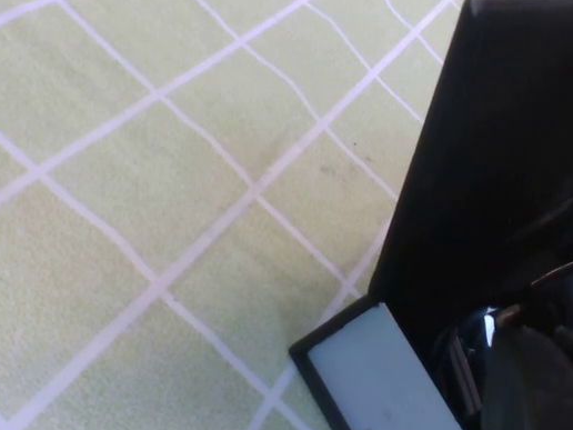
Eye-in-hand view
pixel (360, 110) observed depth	24.7 cm
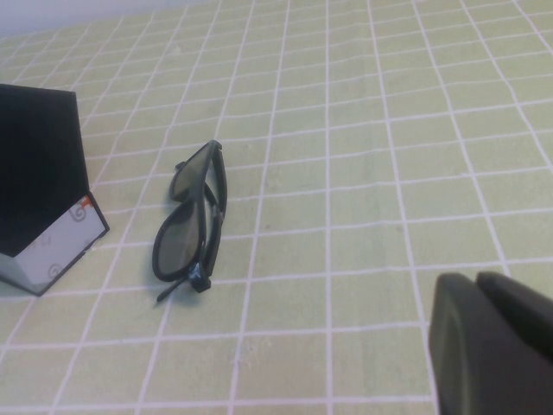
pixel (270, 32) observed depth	62.7 cm
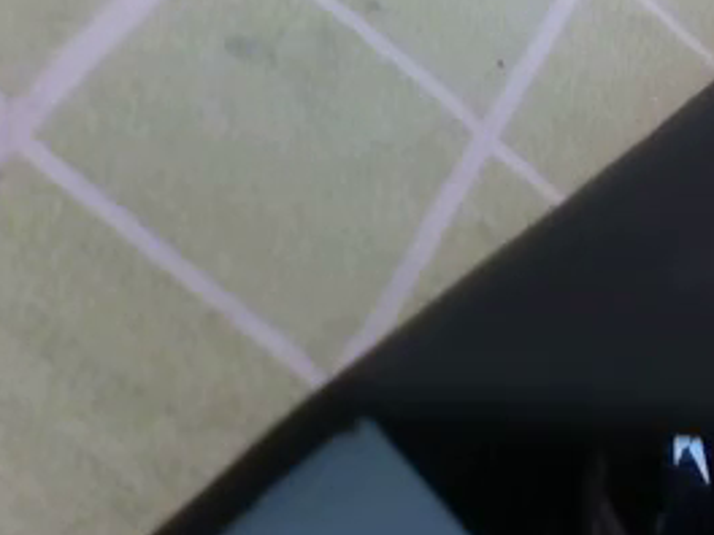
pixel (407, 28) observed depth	19.2 cm
